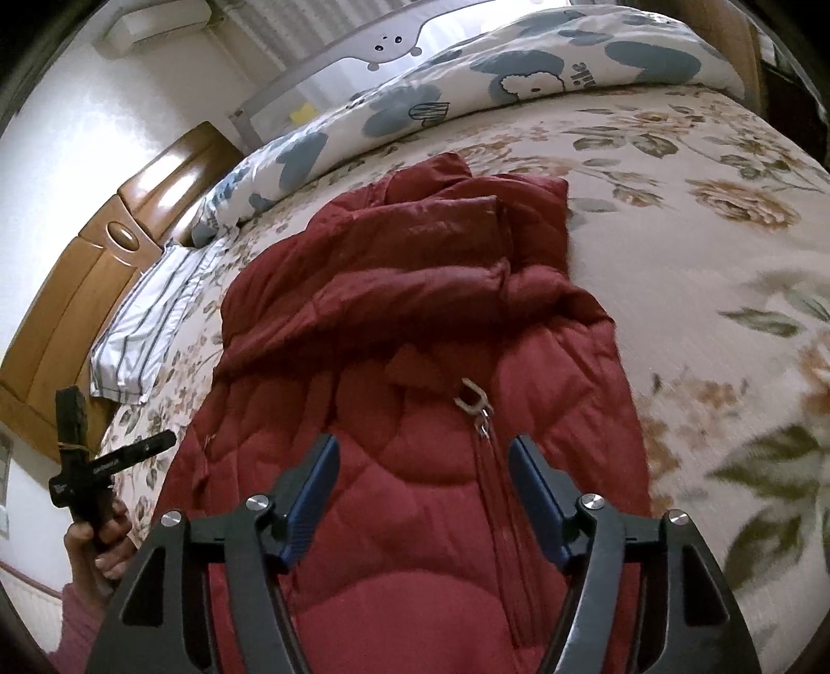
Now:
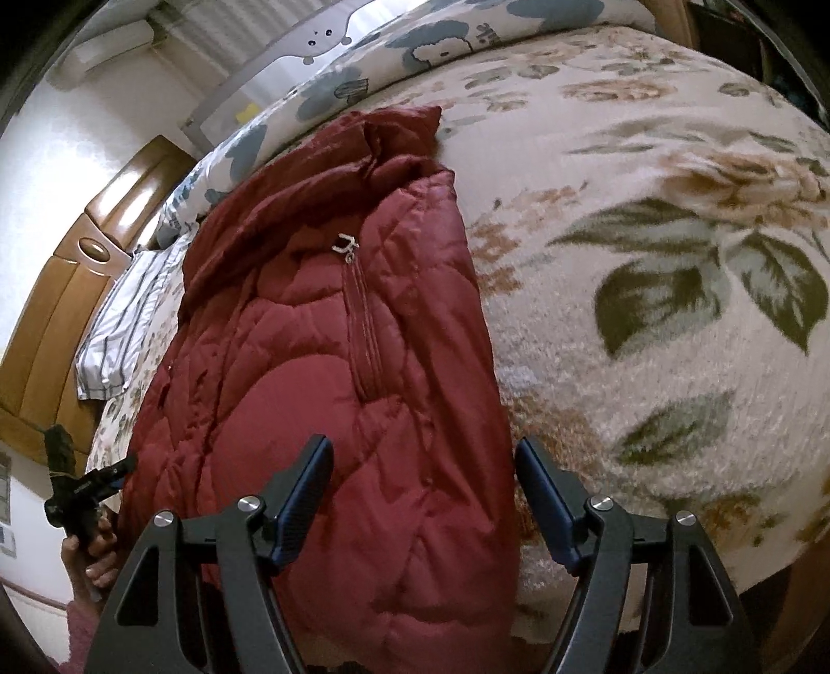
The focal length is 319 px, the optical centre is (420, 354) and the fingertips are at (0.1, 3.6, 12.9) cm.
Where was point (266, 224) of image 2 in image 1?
[354, 323]
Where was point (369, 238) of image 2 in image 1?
[513, 408]
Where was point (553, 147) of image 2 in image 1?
[705, 296]
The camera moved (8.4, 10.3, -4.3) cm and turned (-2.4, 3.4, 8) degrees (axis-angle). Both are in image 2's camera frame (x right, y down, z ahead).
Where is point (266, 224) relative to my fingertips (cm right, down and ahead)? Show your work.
Same point in image 1: (354, 323)
Lens distortion: too large to triangulate
Depth by eye ≈ 26.9 cm
Right of the camera ≈ -15.2 cm
Down from the camera ≈ -12.8 cm
Offset = (right, down, depth) - fingertips = (-15.2, -12.8, 26.9) - (0.1, 3.6, 12.9) = (-15.3, -16.4, 14.0) cm
Between the fingers? no
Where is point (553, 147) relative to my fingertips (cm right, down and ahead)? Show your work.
Same point in image 1: (705, 296)
Lens distortion: too large to triangulate
Depth by eye ≈ 21.8 cm
Right of the camera ≈ 11.6 cm
Down from the camera ≈ -18.1 cm
Offset = (right, down, depth) - fingertips = (11.6, -18.1, 21.8) - (0.1, 3.6, 12.9) = (11.5, -21.7, 8.9) cm
Between the fingers? no
